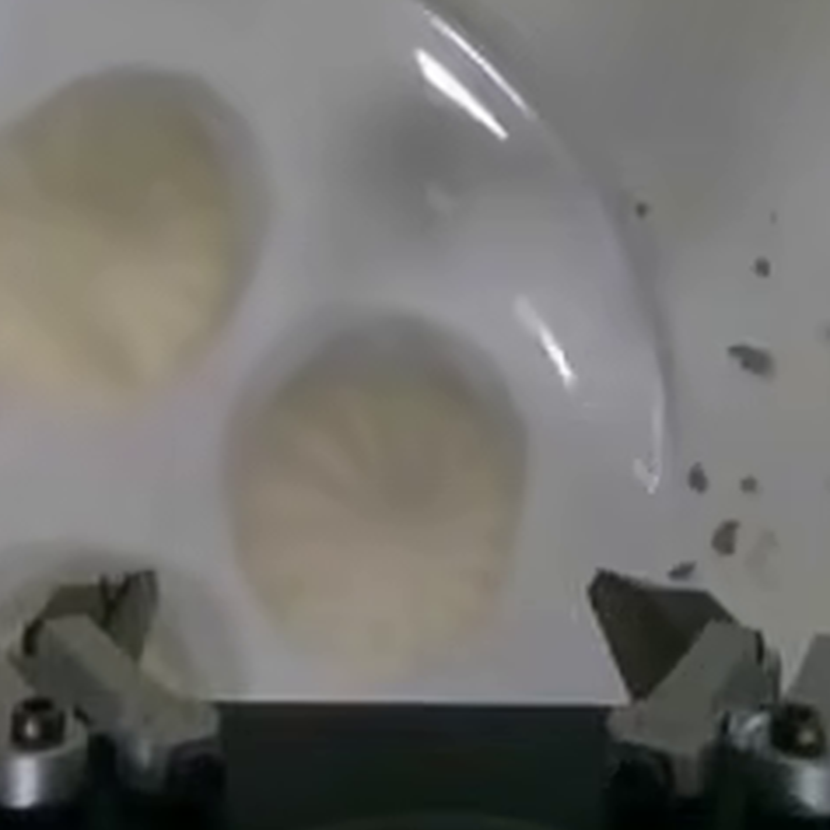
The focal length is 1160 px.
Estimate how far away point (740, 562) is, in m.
0.351
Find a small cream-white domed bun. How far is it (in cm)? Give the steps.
Location: (96, 211)
Endpoints: (57, 95), (131, 401)
Size in the image = √((131 - 57)² + (401 - 95)²) = 315 px
True size ≈ 8.7 cm
Depth = focal length × true size / size in the image = 1160 × 8.7 / 315 = 32.0 cm
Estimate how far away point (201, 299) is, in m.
0.325
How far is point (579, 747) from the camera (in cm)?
15.7
